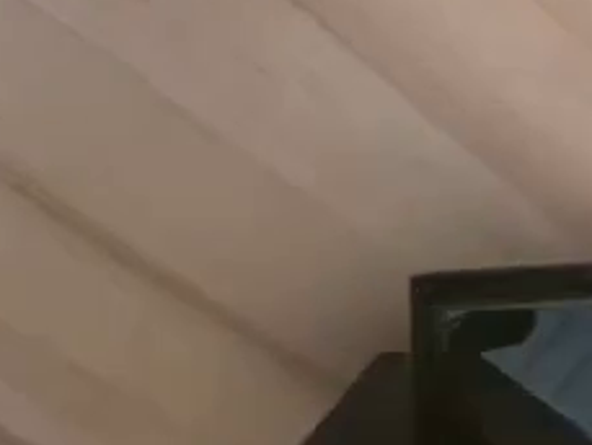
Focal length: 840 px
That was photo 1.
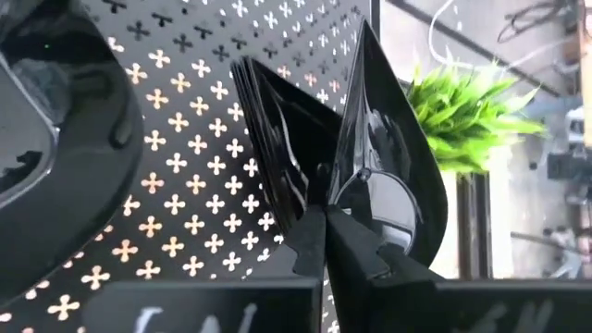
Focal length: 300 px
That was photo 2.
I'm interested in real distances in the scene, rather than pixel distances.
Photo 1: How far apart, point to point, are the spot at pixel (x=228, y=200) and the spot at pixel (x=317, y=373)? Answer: Roughly 3 centimeters.
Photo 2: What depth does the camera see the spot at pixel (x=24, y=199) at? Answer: Roughly 8 centimeters.
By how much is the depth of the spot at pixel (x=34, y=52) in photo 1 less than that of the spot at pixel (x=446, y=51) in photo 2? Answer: 195 centimeters.
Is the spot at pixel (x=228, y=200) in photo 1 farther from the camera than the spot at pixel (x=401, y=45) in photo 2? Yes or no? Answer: No.
